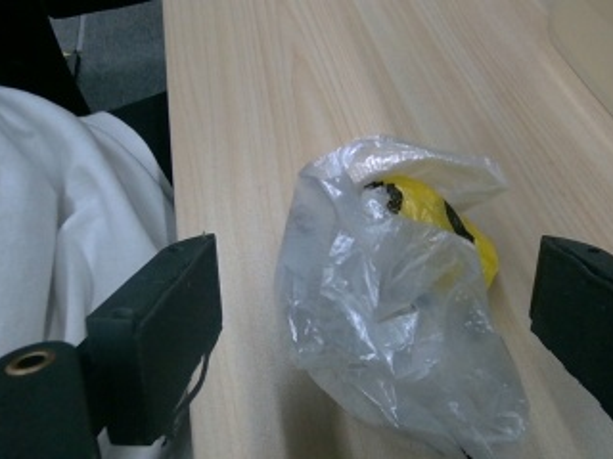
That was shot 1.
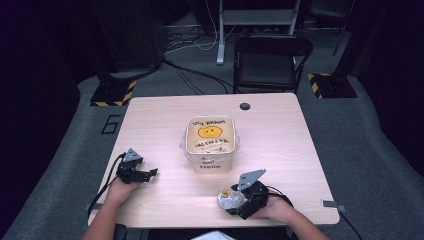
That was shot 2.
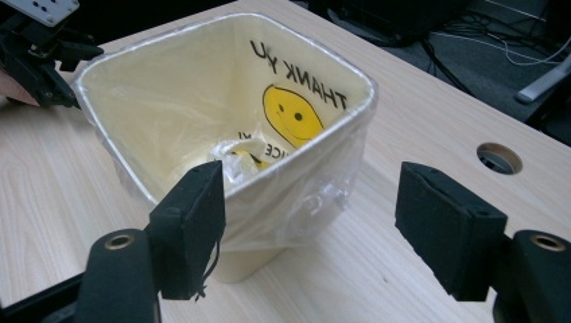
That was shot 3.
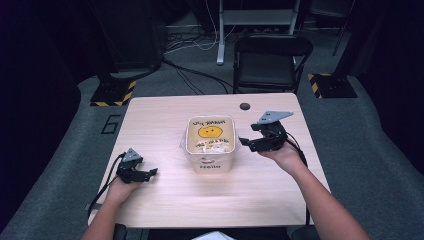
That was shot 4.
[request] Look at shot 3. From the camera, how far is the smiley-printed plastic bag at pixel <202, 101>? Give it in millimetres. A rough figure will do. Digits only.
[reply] 289
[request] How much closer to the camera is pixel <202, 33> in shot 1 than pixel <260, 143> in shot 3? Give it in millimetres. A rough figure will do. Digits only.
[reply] 81
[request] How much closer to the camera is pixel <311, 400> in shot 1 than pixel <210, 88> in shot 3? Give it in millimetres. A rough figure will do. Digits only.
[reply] 156
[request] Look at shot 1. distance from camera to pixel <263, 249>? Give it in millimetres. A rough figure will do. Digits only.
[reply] 159
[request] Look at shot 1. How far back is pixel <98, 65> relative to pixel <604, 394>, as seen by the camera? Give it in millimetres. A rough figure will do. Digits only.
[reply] 1234
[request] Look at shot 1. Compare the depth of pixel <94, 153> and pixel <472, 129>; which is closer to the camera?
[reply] pixel <472, 129>
